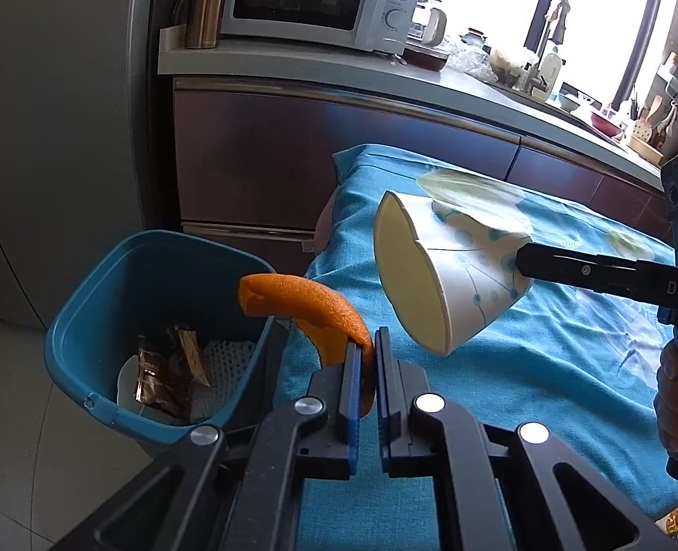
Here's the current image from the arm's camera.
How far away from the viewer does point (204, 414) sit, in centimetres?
Somewhere near 32.4 cm.
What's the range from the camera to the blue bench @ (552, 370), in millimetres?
204 mm from the camera.
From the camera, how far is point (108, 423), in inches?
About 7.1 in from the camera.
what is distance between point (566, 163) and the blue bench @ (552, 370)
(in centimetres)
I get 69.9 cm.
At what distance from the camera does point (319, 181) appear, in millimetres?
Roughly 659 mm from the viewpoint.
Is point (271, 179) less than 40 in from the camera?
yep
